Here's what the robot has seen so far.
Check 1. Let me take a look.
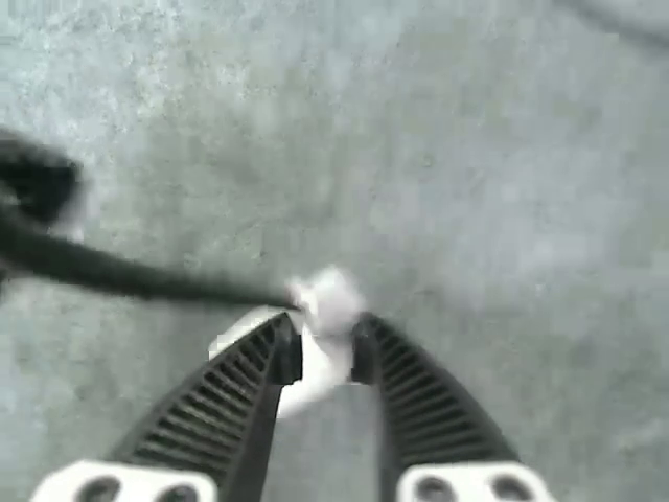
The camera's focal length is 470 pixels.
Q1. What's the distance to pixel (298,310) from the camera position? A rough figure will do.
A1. approx. 159 millimeters

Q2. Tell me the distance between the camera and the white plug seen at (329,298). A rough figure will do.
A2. approx. 157 millimeters

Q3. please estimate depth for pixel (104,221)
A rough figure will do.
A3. approx. 173 millimeters

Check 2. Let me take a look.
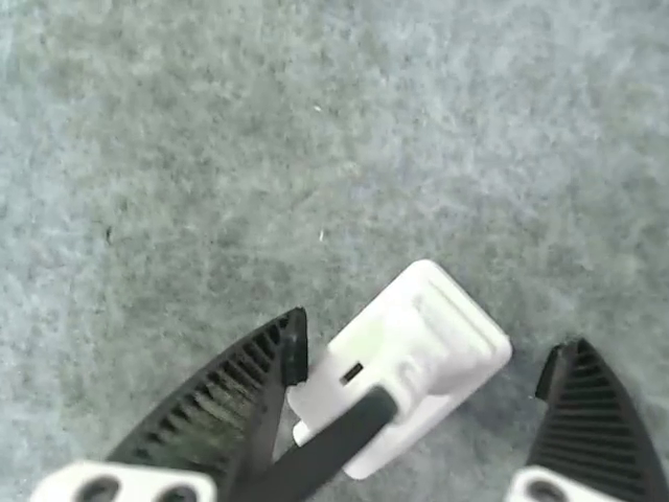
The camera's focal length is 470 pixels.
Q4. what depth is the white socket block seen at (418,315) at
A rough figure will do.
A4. approx. 108 millimeters

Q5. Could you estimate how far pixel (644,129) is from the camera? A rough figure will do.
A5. approx. 110 millimeters

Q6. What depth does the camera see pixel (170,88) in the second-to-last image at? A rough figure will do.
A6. approx. 178 millimeters

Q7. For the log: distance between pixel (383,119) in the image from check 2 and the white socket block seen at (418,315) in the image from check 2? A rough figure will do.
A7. approx. 52 millimeters

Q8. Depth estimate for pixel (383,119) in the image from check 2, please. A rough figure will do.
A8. approx. 124 millimeters

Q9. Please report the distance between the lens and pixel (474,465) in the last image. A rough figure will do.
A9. approx. 122 millimeters

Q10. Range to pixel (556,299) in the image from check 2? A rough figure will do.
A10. approx. 116 millimeters

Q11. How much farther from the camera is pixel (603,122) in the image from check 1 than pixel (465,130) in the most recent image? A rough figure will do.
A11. 39 millimeters

